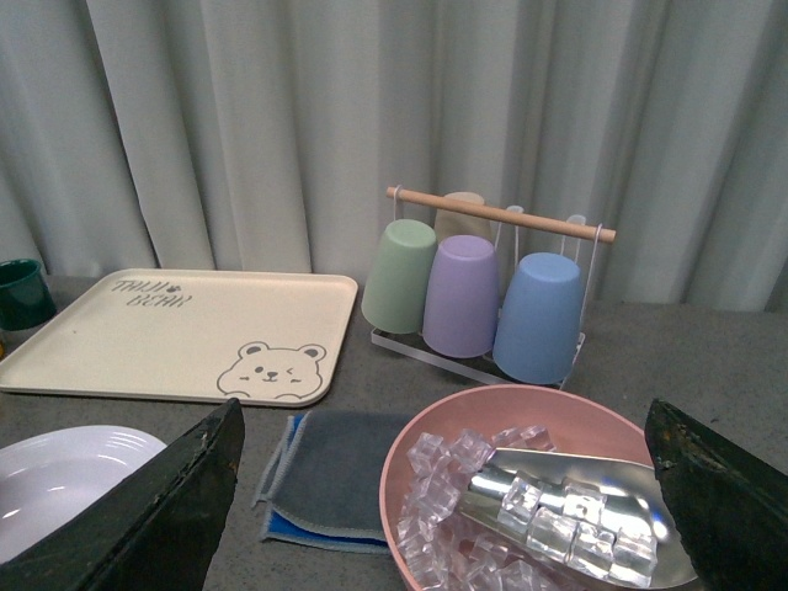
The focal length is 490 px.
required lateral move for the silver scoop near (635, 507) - Right.
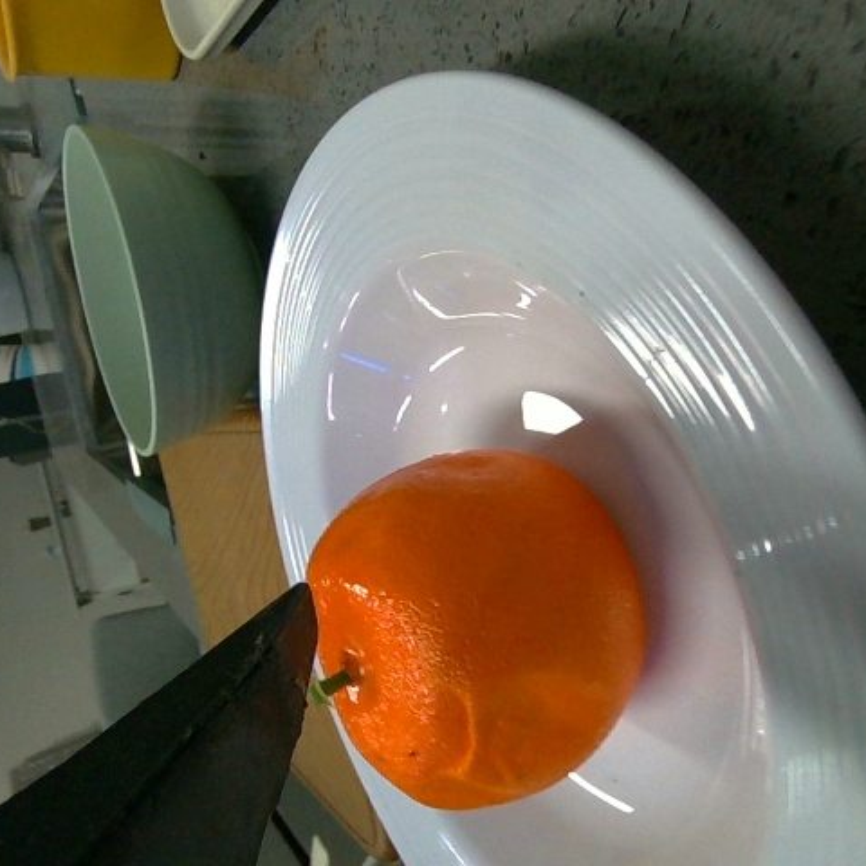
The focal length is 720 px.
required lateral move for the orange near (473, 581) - Left.
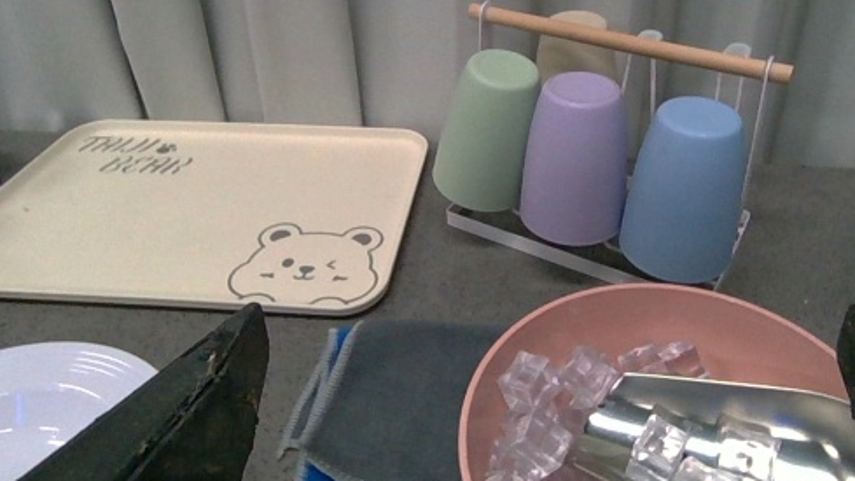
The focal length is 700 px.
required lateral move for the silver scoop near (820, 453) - Right.
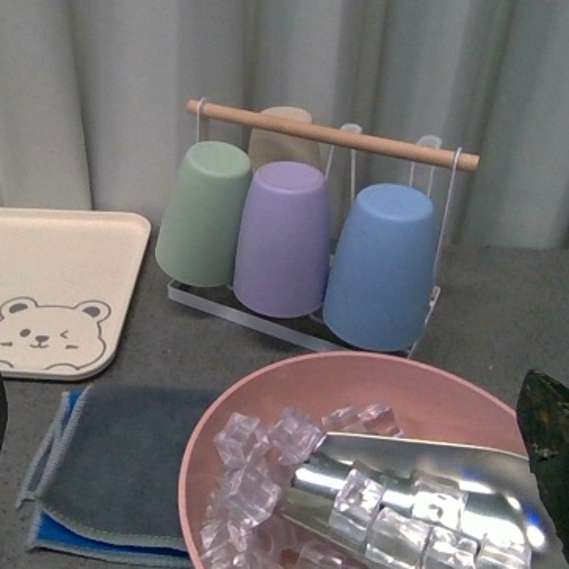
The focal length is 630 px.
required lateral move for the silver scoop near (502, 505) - Right.
